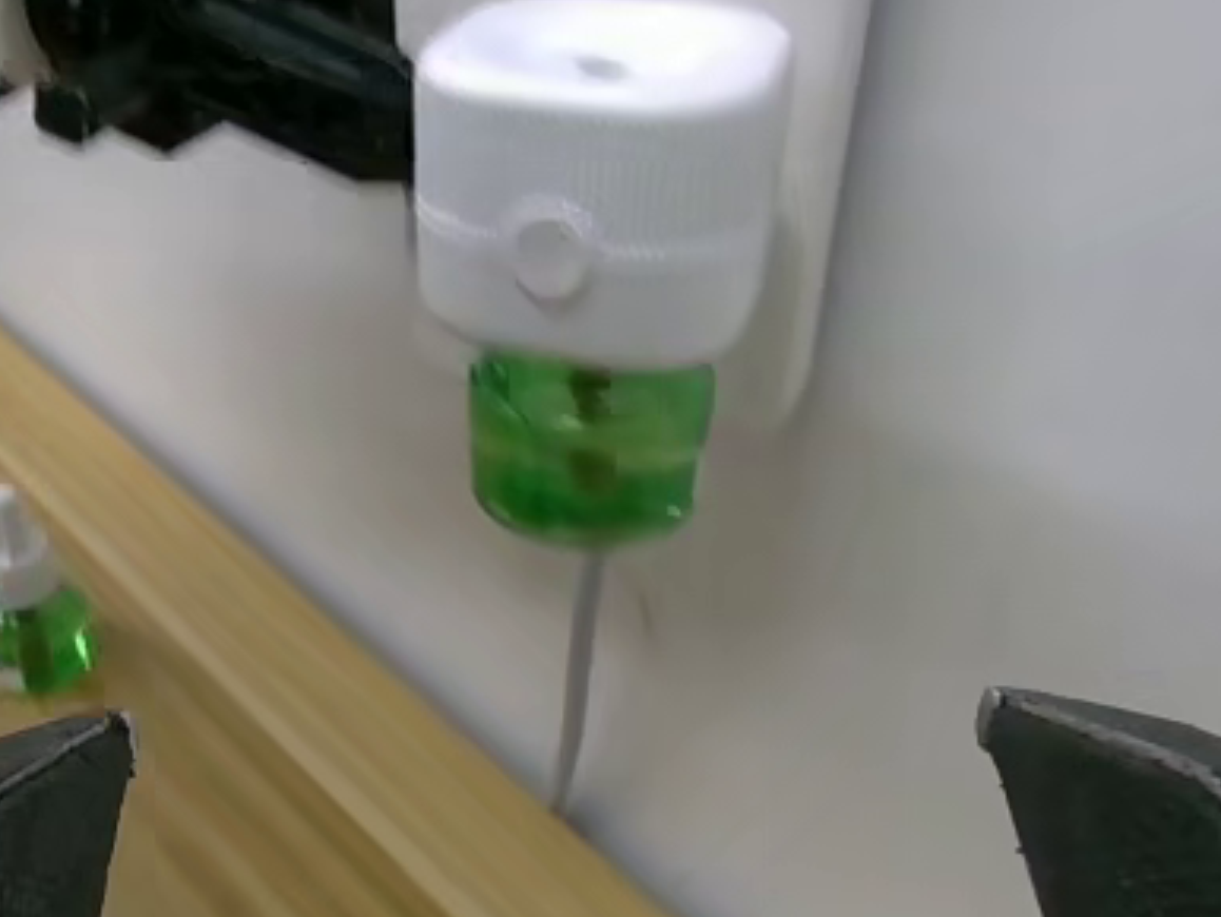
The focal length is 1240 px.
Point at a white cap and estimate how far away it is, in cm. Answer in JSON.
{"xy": [20, 577], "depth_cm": 42.4}
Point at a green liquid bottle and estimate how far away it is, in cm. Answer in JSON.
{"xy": [589, 456], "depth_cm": 21.9}
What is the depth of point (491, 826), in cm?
40.6
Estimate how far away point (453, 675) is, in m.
0.444
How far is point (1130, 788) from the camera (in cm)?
8.1
